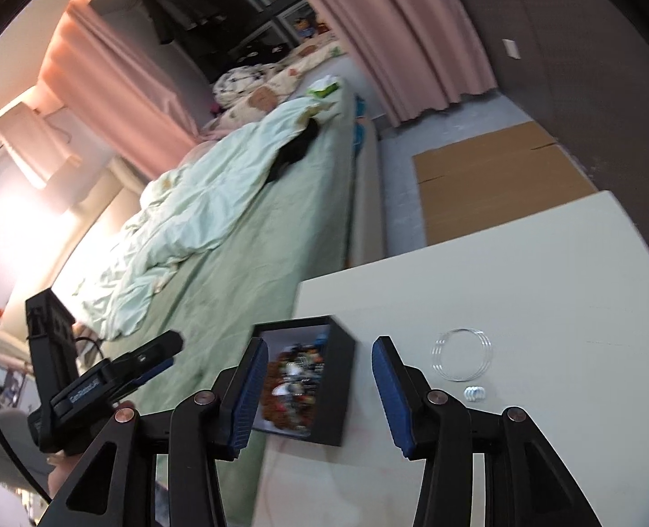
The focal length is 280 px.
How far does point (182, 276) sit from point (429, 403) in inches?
29.09

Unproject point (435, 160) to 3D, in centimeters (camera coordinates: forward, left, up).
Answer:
(111.2, -49.5, 45.9)

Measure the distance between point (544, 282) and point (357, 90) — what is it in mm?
1494

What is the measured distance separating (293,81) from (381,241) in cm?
120.6

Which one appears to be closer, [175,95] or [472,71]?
[472,71]

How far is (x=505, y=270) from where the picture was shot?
23.1 cm

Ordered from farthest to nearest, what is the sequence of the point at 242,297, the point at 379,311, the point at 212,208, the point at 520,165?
the point at 520,165 > the point at 212,208 > the point at 242,297 > the point at 379,311

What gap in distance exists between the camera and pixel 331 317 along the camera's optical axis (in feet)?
0.802

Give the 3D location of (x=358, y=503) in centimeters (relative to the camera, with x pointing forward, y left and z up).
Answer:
(16.8, -3.0, -20.2)

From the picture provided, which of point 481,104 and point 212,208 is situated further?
point 481,104

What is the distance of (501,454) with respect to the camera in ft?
0.170

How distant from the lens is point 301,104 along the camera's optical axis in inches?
28.42

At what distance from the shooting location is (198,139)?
1640 millimetres

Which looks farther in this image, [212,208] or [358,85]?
[358,85]

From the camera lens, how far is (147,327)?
0.655 meters

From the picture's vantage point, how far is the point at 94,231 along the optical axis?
158.0 cm

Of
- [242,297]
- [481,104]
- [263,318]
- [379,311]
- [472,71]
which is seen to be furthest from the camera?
[481,104]

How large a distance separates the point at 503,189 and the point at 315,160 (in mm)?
665

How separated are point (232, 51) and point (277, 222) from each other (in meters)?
2.286

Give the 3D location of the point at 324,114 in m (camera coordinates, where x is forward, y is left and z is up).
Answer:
(0.839, -0.003, 0.498)

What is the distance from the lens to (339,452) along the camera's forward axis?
0.211 m

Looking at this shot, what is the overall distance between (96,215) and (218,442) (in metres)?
2.401

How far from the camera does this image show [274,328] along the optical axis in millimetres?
289
